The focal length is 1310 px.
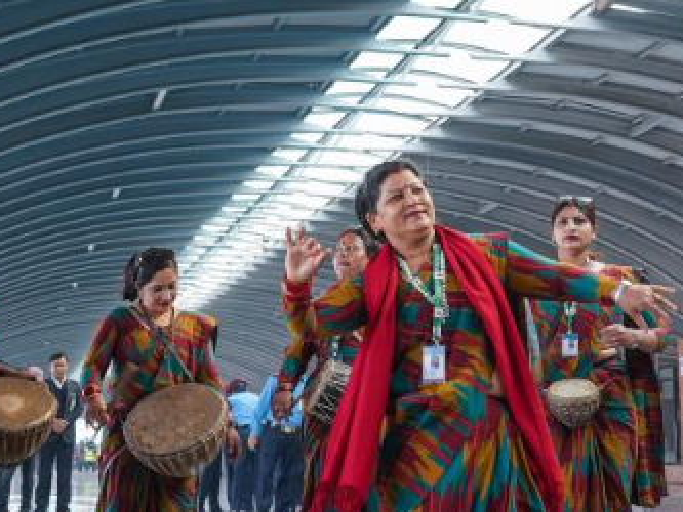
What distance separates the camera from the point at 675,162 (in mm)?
29998

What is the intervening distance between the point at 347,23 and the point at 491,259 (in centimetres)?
1907

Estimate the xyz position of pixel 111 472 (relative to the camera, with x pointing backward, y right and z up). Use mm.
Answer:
(-6177, -1093, -1032)

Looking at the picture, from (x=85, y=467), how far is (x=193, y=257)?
17.0 metres

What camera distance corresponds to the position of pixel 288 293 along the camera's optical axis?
172 inches

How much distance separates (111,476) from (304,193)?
29.0 m

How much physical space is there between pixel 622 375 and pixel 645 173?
80.3 feet

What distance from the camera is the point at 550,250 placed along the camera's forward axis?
35130mm

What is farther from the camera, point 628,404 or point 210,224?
point 210,224

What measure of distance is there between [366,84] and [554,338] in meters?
20.1

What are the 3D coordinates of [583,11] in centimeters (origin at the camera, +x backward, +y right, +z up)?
(-2201, 392, 401)

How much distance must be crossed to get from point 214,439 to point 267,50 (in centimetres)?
1685

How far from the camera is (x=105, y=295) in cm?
5300

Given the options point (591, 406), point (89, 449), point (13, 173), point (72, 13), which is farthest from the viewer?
point (89, 449)

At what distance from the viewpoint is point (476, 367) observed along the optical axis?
399 cm

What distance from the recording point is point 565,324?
6.38 metres

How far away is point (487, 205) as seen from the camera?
116ft

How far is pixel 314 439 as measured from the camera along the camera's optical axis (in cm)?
687

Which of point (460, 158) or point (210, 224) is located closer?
point (460, 158)

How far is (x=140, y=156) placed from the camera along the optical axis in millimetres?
29371

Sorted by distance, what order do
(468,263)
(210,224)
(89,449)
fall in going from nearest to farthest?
(468,263), (210,224), (89,449)

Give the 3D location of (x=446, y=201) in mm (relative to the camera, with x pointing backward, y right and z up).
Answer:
(-35897, 2786, 1464)

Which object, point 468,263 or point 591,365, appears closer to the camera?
point 468,263
